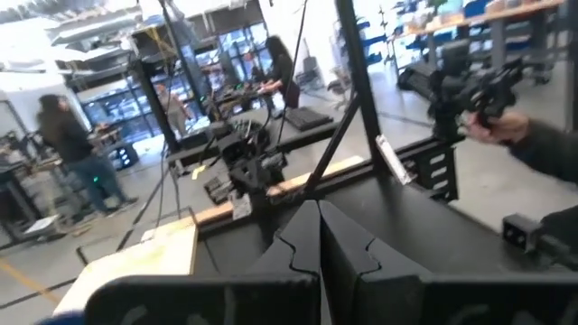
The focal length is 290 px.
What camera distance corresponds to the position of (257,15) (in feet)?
14.726

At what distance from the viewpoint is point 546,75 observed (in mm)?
3313

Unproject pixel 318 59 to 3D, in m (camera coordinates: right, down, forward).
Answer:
(0.421, -1.651, 4.532)

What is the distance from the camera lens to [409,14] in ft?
14.784

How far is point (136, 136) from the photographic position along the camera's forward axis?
4.827 meters

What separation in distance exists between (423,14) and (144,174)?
515.3 cm

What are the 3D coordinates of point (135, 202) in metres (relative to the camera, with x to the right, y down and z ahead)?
(-2.059, 0.495, 3.853)

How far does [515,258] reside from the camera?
0.436 m

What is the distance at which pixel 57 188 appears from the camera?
393.9 cm

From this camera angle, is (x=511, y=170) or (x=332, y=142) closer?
(x=332, y=142)

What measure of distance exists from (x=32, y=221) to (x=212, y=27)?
11.959 ft

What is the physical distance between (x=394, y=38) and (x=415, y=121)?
71.78 inches

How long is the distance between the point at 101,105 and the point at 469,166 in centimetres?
512.0

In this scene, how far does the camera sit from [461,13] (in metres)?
3.858

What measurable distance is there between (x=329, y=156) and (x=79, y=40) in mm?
5370

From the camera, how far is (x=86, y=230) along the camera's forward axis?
11.256 feet

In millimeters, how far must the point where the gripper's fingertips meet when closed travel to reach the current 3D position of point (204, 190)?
532

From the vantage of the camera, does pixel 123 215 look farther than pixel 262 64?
No

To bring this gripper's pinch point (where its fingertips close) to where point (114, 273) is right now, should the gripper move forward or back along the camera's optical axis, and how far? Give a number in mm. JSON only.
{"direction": "forward", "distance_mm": 344}

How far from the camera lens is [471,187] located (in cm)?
229.0

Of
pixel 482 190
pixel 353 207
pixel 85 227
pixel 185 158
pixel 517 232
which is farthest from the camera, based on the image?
pixel 85 227

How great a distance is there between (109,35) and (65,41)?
64.5cm

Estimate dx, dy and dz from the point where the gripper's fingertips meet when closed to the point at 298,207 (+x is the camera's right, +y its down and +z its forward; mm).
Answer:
(10, 96, 698)

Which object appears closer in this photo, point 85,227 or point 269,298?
point 269,298

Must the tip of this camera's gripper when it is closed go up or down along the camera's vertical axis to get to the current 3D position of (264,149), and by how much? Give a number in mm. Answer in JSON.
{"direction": "up", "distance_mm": 56}

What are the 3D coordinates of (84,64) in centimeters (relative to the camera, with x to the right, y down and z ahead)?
(-328.2, -160.1, 458.8)

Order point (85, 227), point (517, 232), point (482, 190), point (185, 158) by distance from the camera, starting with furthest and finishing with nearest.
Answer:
point (85, 227) → point (482, 190) → point (185, 158) → point (517, 232)
